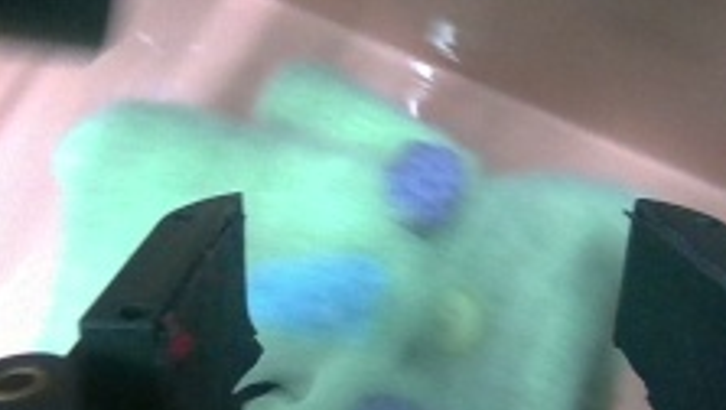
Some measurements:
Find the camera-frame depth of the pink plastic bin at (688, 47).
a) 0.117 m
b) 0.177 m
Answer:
a)
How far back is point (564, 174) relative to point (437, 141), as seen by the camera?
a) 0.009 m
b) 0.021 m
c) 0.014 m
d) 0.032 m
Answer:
d)
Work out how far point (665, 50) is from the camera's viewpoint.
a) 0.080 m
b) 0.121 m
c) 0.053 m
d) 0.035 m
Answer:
b)
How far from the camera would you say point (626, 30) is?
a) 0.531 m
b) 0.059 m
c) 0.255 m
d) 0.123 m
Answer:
d)
